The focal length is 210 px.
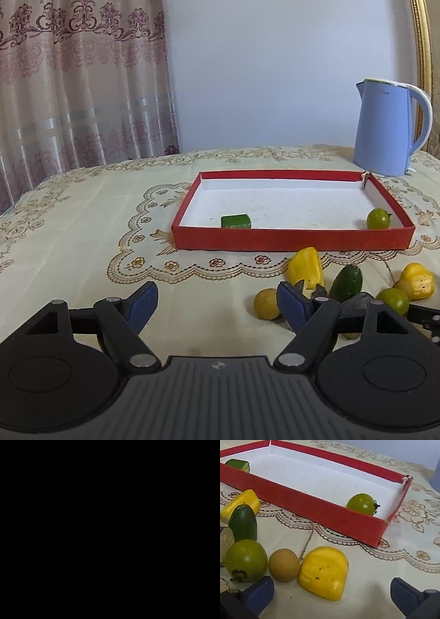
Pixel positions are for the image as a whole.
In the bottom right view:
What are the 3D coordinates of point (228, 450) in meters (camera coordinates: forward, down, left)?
(0.347, -0.150, 0.193)

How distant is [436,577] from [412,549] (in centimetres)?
4.9

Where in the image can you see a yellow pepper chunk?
(323,572)

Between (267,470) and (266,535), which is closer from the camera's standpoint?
(266,535)

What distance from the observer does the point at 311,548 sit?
21.3cm

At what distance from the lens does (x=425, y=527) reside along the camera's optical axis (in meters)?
0.288

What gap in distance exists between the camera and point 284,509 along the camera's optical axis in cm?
26.3

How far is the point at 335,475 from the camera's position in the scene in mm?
384

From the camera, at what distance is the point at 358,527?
0.222m

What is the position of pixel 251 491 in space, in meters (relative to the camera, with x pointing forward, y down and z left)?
(0.233, -0.045, 0.093)

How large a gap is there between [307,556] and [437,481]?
1.381 feet

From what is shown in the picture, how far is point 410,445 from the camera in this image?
105.8cm

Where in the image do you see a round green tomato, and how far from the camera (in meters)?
[361, 504], 0.246 meters

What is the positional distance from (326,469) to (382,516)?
0.173 meters

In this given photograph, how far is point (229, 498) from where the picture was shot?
0.877 feet

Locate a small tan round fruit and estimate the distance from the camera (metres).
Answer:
(284, 565), 0.157 metres

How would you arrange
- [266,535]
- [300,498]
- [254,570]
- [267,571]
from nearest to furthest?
[254,570] → [267,571] → [266,535] → [300,498]

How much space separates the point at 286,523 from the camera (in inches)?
9.45

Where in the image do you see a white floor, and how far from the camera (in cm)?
(310, 477), 35.9 cm

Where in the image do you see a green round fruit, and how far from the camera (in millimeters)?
(245, 560), 145 millimeters

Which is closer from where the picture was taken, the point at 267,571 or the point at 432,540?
the point at 267,571

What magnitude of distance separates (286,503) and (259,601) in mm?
163
